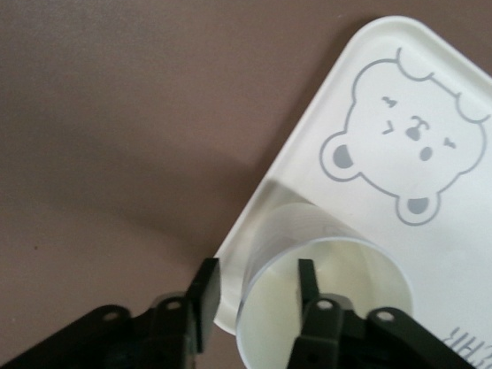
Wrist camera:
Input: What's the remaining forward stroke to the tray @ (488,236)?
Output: ~0.074 meters.
